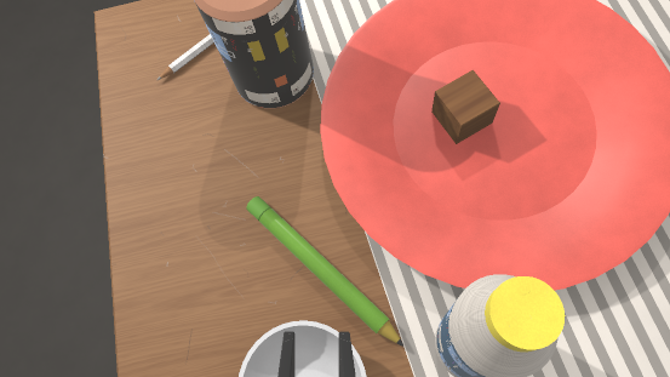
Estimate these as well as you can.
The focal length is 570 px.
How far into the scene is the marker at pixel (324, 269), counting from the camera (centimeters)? 39.4 cm
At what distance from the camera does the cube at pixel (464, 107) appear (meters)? 0.402 m
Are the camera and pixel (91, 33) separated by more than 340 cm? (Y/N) N
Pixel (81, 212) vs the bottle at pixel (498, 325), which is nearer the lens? The bottle at pixel (498, 325)
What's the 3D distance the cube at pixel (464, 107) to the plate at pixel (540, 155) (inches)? 2.8 in
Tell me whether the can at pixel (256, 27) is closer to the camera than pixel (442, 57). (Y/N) Y
